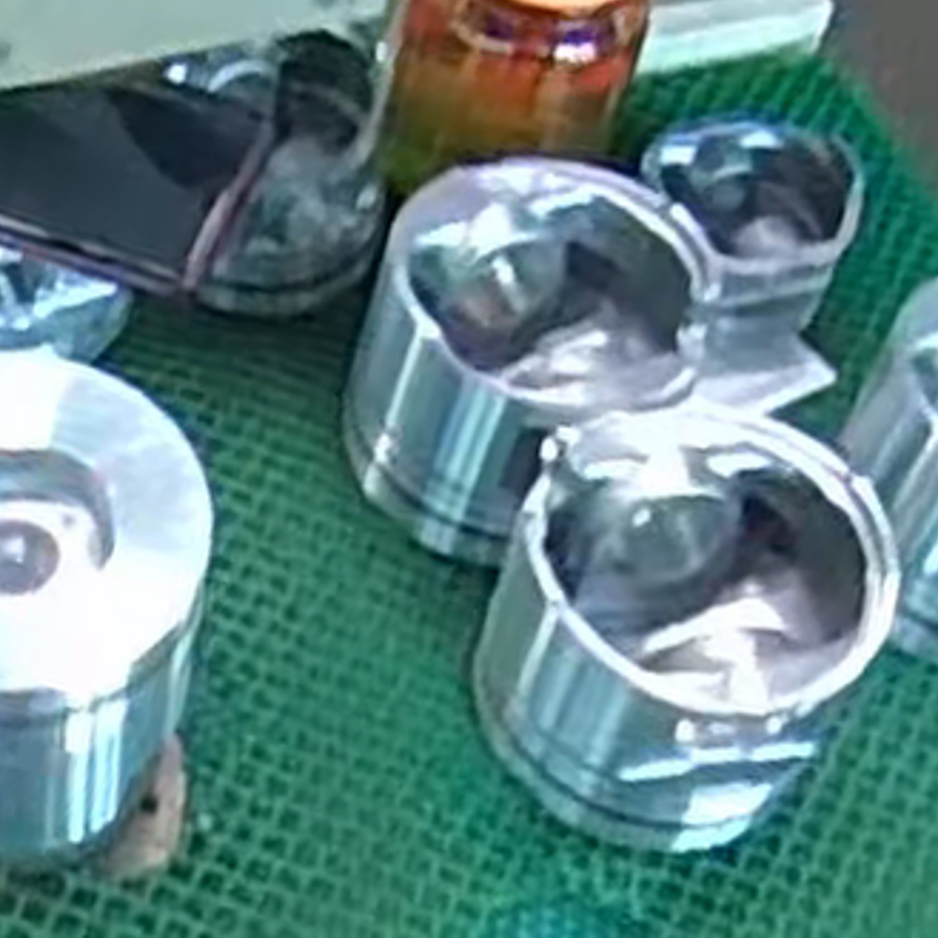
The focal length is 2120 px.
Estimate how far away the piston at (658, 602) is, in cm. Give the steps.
Edges: (689, 404), (689, 853)
True size ≈ 14.3 cm
Size in the image = 853 - 404 = 449 px
Distance from the camera = focal length × true size / size in the image = 2120 × 14.3 / 449 = 67.5 cm
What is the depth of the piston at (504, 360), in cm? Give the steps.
Edges: (494, 162), (494, 566)
True size ≈ 14.1 cm
Size in the image = 566 - 162 = 404 px
Distance from the camera = focal length × true size / size in the image = 2120 × 14.1 / 404 = 74.0 cm
